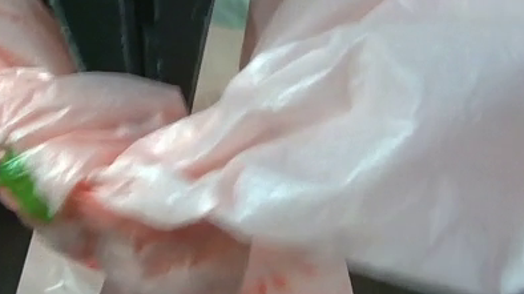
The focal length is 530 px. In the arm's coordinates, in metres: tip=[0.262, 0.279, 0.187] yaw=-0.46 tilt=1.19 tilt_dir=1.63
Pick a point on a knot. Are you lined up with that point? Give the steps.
Knot: pixel (101, 162)
Going straight down, the gripper lands at: (184, 157)
Error right in the image ≈ 0.028 m (measured in the arm's xy plane; from this camera angle, the point appears left of the landing spot)
Error up in the image ≈ 0.002 m
Image right, in the arm's axes = (cos(yaw), sin(yaw)) = (cos(-0.46), sin(-0.46)) = (0.896, -0.444)
Image up, in the arm's axes = (-sin(yaw), cos(yaw)) = (0.444, 0.896)
Move = error right * image right + error up * image up = 0.028 * (0.896, -0.444) + 0.002 * (0.444, 0.896) = (0.026, -0.011) m
Target = tip + move = (0.262, 0.279) + (0.026, -0.011) = (0.288, 0.268) m
Distance to move = sqrt(0.026^2 + (-0.011)^2) = 0.028 m
Lined up (within 0.02 m)? 0.028 >= 0.02, so no
